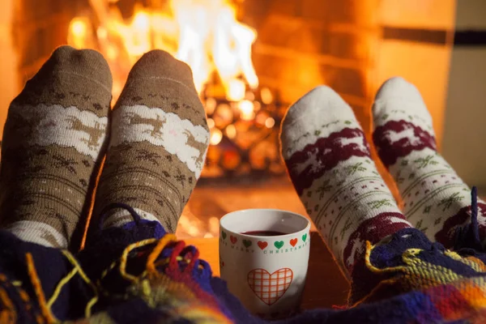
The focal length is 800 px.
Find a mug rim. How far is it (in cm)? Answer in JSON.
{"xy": [266, 210], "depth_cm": 72.1}
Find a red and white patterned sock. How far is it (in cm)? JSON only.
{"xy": [337, 175], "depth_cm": 94.8}
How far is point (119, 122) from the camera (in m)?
0.92
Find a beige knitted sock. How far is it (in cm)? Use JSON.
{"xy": [155, 142], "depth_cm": 89.2}
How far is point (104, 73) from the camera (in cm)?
96.5
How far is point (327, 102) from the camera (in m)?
1.07
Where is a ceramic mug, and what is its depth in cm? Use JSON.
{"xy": [265, 259], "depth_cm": 67.0}
